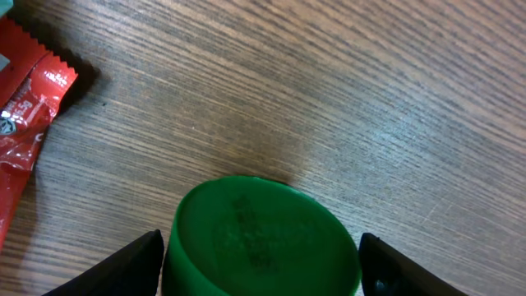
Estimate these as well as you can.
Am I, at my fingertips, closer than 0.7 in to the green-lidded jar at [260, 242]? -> yep
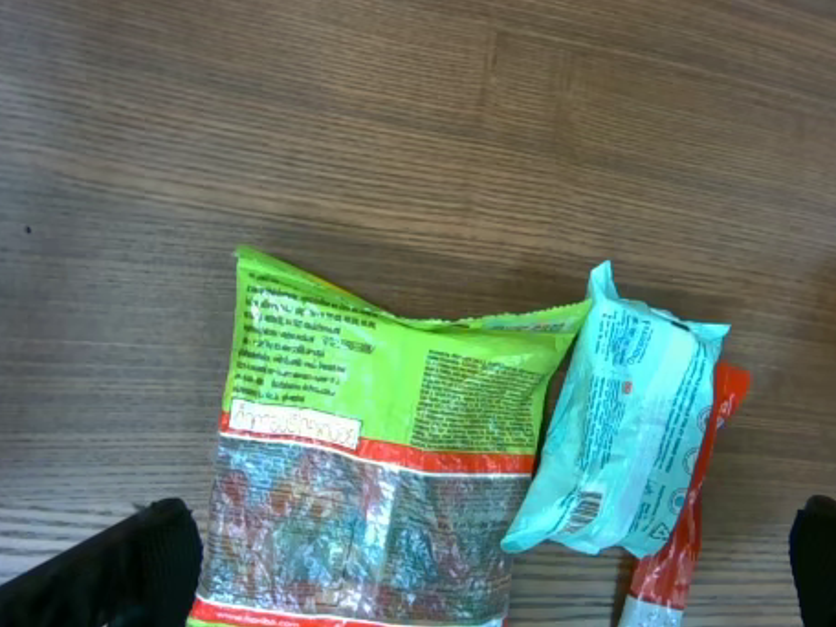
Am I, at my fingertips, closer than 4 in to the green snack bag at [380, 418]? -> nope
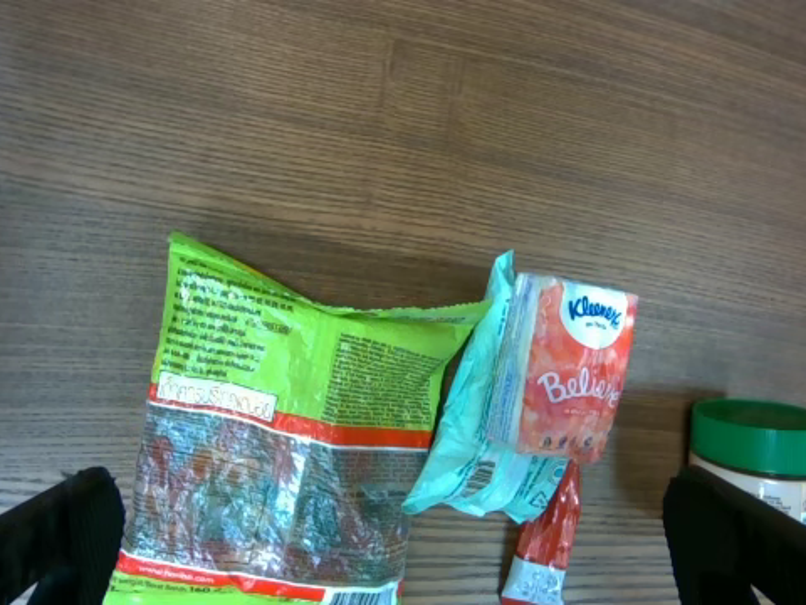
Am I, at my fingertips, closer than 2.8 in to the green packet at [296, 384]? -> nope
